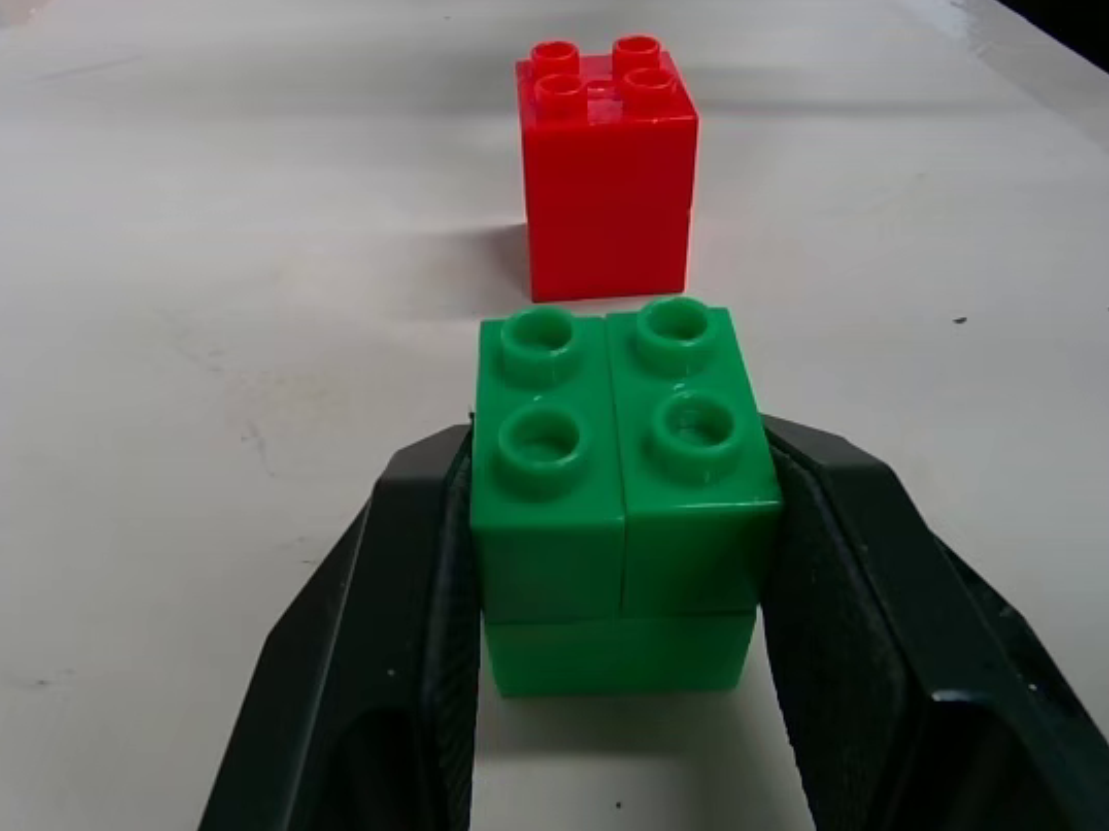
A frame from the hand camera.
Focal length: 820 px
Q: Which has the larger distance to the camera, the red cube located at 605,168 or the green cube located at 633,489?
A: That's the red cube.
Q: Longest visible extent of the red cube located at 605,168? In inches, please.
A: Maybe 1.9 inches.
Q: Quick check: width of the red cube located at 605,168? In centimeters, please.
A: The red cube located at 605,168: about 3.0 centimeters.
